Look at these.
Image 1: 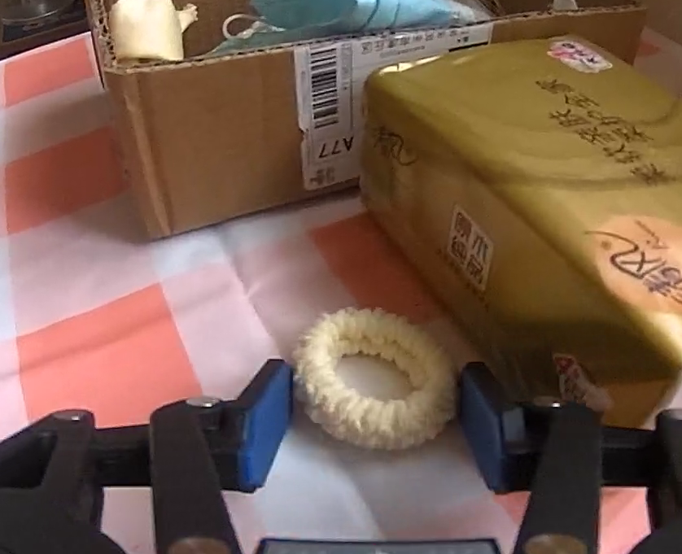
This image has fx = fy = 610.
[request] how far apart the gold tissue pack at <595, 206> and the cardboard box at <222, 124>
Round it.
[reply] 12 centimetres
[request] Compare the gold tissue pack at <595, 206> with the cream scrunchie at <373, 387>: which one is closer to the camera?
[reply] The gold tissue pack
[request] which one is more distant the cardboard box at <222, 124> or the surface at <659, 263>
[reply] The cardboard box at <222, 124>
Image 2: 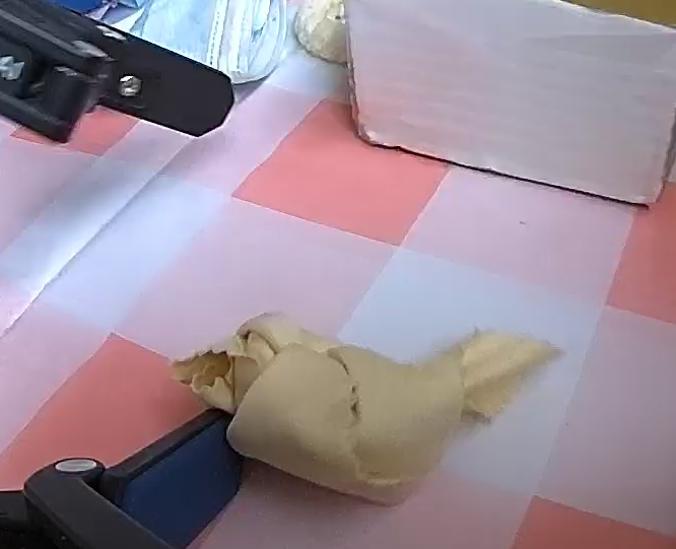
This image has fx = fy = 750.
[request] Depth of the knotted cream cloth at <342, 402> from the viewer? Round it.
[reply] 13 centimetres
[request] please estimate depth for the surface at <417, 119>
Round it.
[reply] 22 centimetres
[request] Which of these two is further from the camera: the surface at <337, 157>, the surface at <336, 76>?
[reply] The surface at <336, 76>
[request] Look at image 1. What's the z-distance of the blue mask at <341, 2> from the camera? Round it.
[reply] 19 centimetres
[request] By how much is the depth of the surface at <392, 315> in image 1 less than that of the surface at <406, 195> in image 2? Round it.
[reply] 4 centimetres
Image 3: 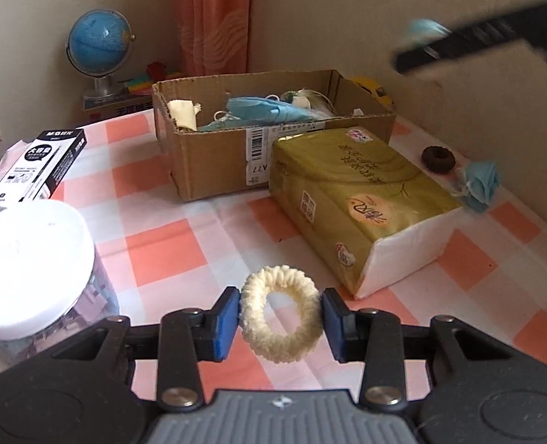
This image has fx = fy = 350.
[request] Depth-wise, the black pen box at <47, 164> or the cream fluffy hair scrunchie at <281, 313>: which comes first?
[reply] The cream fluffy hair scrunchie
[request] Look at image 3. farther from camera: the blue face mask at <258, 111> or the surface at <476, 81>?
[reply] The surface at <476, 81>
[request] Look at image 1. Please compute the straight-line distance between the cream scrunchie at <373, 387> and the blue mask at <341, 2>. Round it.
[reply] 12 centimetres
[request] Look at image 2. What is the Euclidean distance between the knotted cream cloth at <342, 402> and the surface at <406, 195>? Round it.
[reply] 10 centimetres
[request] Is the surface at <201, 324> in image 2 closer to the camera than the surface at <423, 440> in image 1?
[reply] No
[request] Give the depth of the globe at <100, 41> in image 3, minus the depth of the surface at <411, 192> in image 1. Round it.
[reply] 62 centimetres
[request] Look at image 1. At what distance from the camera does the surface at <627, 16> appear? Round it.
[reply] 22 centimetres
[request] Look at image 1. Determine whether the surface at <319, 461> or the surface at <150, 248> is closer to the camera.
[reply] The surface at <319, 461>
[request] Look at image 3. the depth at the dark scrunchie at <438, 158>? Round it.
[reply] 36 centimetres
